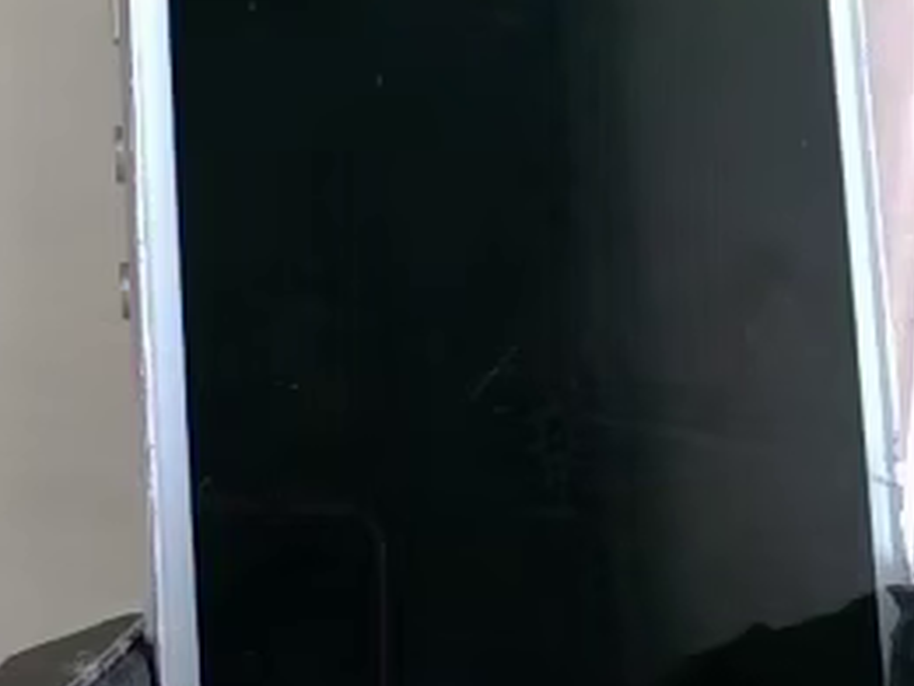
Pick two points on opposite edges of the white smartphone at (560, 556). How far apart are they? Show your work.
Physical span ≈ 5.4 cm
Endpoints: (155, 580), (893, 538)
Apparent span = √((893 - 155)² + (580 - 538)²) = 739 px
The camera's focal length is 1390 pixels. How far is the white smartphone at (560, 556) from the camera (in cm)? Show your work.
Depth = focal length × physical span / apparent span = 1390 × 5.4 / 739 = 10.2 cm
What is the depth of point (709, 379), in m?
0.102
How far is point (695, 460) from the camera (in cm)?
10.1
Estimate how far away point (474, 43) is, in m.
0.103
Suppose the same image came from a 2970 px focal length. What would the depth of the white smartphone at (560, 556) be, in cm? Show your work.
Depth = focal length × physical span / apparent span = 2970 × 5.4 / 739 = 21.7 cm
